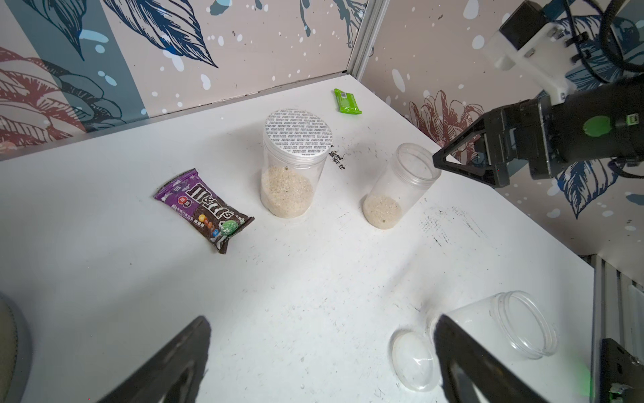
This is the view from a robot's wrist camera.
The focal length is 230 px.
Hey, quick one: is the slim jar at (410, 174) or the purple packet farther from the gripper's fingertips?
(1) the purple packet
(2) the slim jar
(1)
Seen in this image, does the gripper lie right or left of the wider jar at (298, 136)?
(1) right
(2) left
(1)
